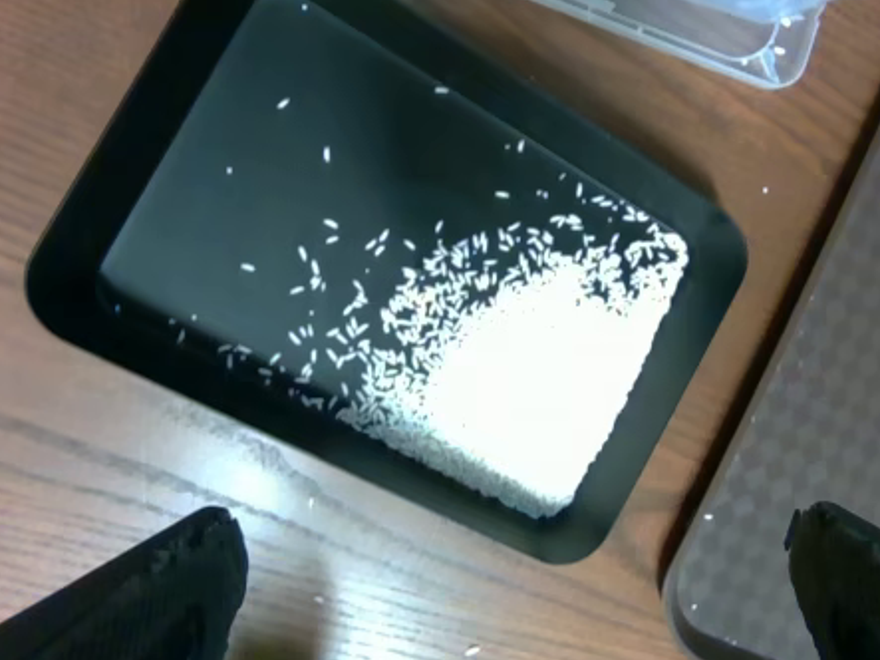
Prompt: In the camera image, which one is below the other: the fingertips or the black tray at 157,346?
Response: In the camera image, the fingertips are below the black tray at 157,346.

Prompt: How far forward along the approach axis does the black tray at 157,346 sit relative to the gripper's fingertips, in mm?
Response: It's 185 millimetres.

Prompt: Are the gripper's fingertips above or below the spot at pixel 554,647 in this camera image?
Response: The gripper's fingertips appear above the spot at pixel 554,647 in the camera image.

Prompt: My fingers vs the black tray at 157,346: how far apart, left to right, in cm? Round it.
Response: Approximately 16 centimetres to the left.

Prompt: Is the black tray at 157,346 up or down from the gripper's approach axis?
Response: The gripper should go down.

